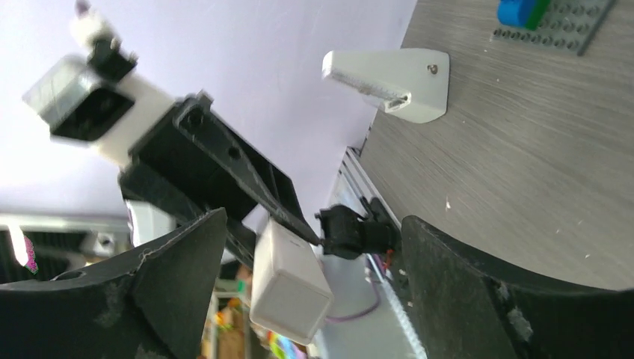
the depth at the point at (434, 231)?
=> 11 centimetres
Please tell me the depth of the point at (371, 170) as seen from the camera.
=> 74 centimetres
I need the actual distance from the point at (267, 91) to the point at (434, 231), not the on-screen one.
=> 68 centimetres
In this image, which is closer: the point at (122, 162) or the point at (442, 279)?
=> The point at (442, 279)
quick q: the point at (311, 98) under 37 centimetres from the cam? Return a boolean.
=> False
